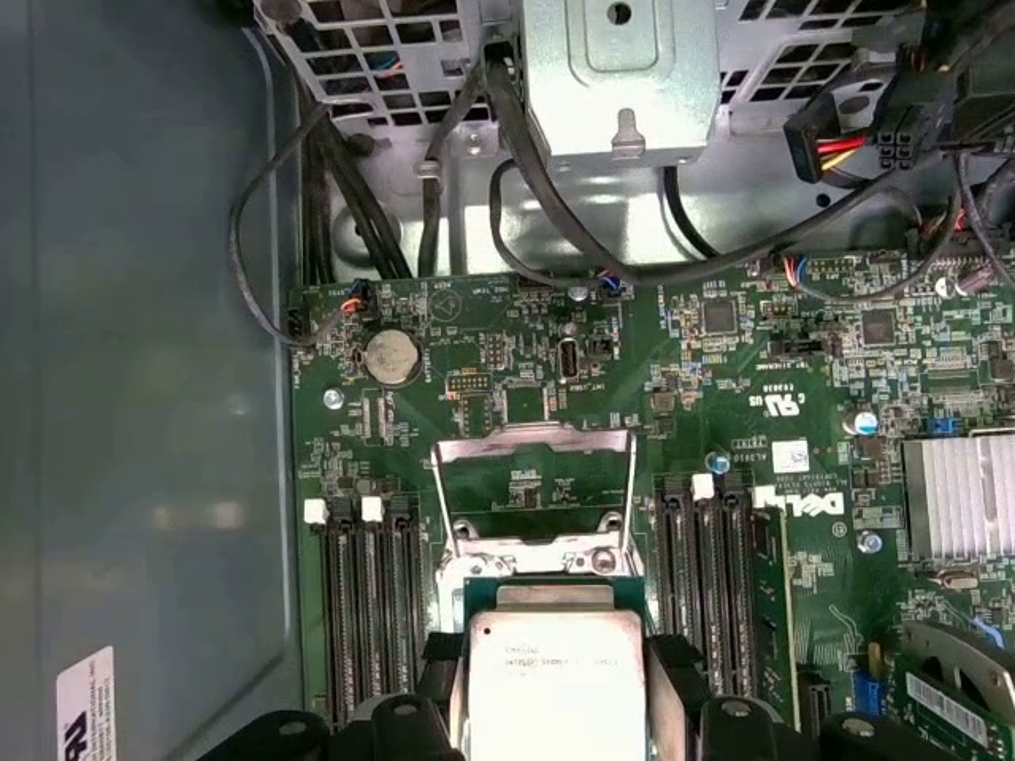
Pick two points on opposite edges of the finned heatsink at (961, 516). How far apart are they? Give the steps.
Physical size: about 4.2 cm
Edge pixels: (958, 438), (964, 559)
Size in pixels = sqrt((964 - 958)^2 + (559 - 438)^2) = 121 px
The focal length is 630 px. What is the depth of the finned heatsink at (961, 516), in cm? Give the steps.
Distance from the camera = focal length * physical size / size in pixels = 630 * 4.2 / 121 = 21.9 cm
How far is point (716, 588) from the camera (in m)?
0.226
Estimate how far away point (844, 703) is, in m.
0.225
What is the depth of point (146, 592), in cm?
14.8
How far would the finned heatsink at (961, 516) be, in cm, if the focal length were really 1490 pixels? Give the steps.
Distance from the camera = focal length * physical size / size in pixels = 1490 * 4.2 / 121 = 51.7 cm
